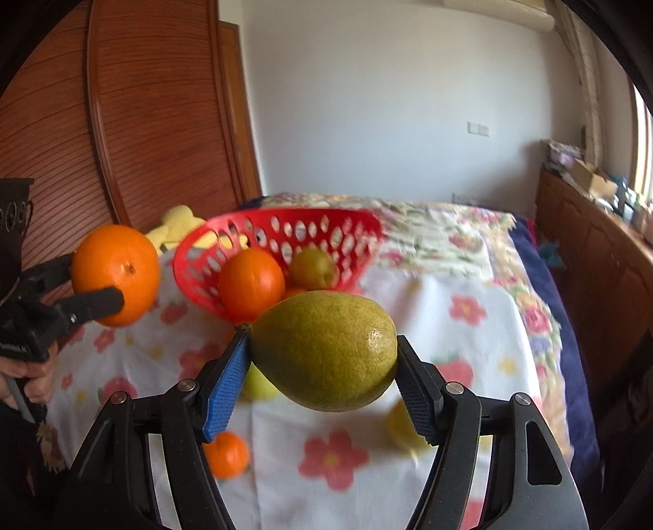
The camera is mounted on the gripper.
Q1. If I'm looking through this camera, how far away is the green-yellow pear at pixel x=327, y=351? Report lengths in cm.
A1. 9

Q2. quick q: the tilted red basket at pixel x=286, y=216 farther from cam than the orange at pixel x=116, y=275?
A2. Yes

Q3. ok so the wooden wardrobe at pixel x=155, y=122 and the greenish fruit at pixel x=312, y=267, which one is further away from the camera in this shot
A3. wooden wardrobe

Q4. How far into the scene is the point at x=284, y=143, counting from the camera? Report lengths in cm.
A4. 203

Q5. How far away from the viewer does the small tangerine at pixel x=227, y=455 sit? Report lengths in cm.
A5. 14

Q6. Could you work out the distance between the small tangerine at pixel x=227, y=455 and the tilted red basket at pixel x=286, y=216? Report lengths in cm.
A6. 32

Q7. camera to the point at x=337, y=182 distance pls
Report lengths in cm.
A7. 208

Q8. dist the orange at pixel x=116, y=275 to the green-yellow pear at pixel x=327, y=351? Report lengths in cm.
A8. 14

